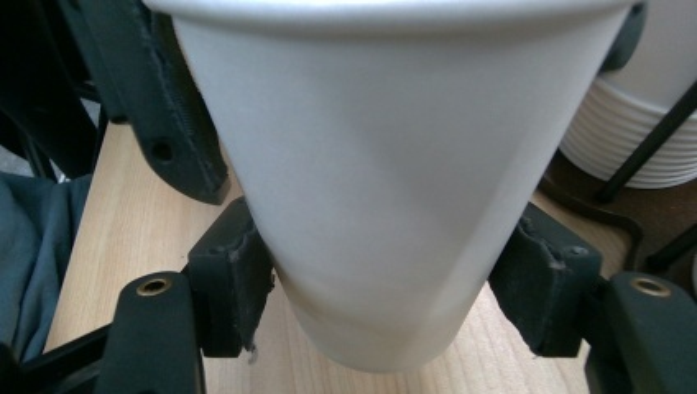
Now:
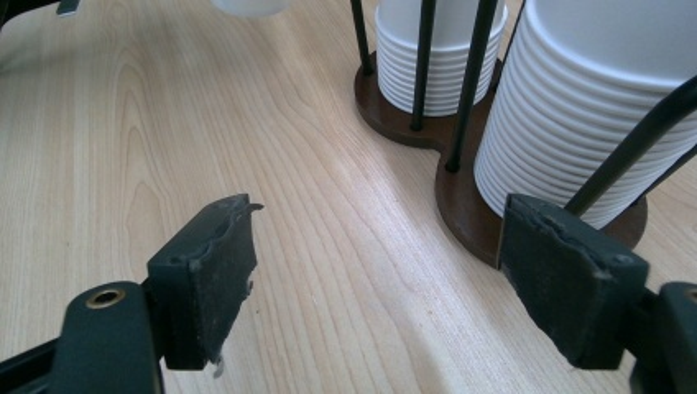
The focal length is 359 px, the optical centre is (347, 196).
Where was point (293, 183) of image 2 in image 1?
hidden
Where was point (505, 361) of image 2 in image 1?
out of view
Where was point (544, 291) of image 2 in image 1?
on the gripper
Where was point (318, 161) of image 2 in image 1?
hidden
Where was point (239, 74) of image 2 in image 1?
hidden
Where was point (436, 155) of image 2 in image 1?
[625, 234]
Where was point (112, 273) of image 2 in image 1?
hidden
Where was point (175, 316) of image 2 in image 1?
on the gripper
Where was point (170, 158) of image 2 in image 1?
hidden
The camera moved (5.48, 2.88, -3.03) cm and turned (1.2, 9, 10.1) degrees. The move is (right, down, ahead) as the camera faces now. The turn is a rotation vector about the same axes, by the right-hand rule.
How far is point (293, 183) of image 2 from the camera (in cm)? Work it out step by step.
Same point in image 1: hidden, so can't triangulate
Depth by eye ≈ 23.0 cm
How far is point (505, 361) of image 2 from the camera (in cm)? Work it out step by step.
Same point in image 1: out of view, so can't triangulate
Depth by eye ≈ 16.2 cm
